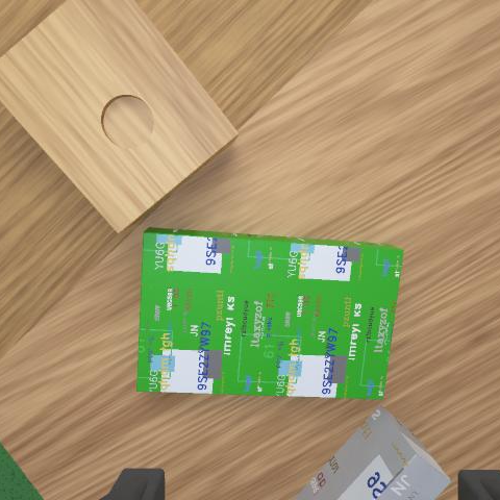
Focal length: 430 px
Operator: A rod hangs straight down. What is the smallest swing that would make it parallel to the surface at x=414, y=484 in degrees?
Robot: 90
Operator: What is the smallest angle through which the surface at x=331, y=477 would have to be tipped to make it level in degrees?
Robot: 90
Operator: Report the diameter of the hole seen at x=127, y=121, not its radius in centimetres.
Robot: 3.5
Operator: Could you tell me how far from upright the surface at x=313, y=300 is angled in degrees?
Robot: 90
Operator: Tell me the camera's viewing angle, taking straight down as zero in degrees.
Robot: 11
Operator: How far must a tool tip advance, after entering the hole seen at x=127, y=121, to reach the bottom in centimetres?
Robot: 0.7
